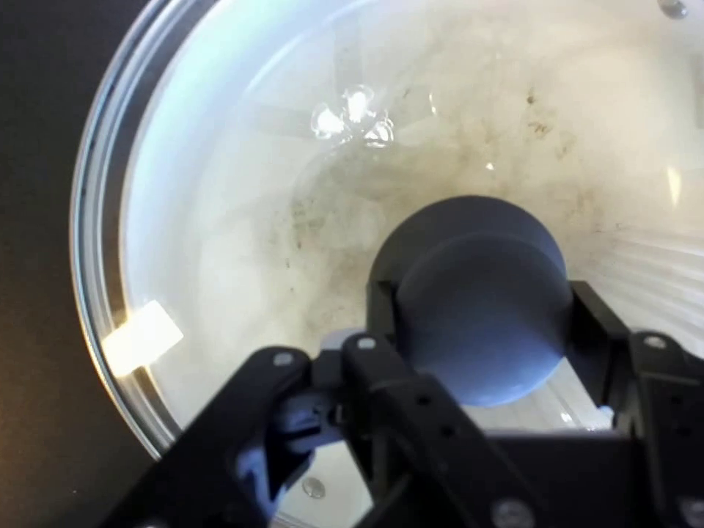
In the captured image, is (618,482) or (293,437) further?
(293,437)

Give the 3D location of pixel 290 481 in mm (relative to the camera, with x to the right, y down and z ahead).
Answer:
(-13, 46, 116)

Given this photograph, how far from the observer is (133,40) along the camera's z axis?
18.5cm

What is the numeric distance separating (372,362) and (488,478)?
0.046 m

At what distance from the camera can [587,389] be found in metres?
0.142

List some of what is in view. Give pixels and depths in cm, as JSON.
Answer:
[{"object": "dark knob", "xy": [480, 293], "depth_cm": 15.1}]

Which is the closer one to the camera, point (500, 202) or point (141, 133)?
point (500, 202)

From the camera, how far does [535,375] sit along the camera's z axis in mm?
152

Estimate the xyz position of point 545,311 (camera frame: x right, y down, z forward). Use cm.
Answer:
(5.5, 1.3, 15.0)

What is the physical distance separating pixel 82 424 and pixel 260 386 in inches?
9.45

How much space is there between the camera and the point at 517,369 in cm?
15.1

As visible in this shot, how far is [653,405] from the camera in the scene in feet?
0.304

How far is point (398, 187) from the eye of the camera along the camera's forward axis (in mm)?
245

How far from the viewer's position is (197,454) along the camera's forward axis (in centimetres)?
9.1

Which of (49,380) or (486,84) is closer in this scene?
(486,84)

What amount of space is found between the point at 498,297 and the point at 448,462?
0.079 m

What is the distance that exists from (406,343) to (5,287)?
0.231 metres

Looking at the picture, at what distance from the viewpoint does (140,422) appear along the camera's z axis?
0.215 m
